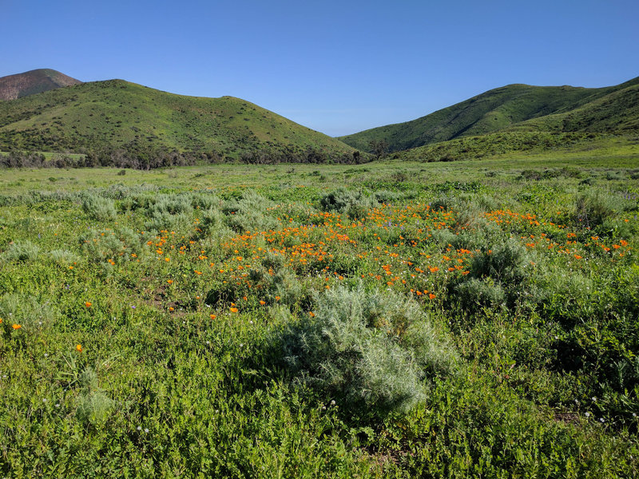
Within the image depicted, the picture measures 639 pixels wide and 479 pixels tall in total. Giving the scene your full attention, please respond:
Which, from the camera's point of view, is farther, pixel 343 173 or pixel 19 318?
pixel 343 173

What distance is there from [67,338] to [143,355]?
97cm

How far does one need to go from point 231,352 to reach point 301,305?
4.66ft

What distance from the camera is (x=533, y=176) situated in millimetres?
19172

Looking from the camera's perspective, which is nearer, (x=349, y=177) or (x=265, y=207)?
(x=265, y=207)

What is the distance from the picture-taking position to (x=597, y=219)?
24.0 feet

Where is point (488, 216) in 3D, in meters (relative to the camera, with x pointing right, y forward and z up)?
(4.50, 8.06, 0.61)

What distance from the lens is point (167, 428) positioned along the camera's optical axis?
2.32 metres

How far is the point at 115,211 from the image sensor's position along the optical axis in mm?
10062

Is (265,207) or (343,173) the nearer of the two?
(265,207)

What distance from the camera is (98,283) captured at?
192 inches

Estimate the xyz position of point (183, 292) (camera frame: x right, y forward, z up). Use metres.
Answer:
(-2.23, 4.95, -0.87)

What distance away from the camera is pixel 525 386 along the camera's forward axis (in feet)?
9.46

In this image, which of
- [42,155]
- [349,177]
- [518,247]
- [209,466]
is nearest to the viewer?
[209,466]

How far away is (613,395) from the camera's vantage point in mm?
2656

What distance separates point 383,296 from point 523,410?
5.10 feet

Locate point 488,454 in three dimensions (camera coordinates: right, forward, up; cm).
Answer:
(121, 216, -154)

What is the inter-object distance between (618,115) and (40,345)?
349ft

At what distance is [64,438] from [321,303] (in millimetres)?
2264

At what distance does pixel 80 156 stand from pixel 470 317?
81.0 m

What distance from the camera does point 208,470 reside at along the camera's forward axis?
207cm

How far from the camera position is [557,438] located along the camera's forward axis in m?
2.28

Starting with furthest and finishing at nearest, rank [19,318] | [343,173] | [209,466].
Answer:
1. [343,173]
2. [19,318]
3. [209,466]
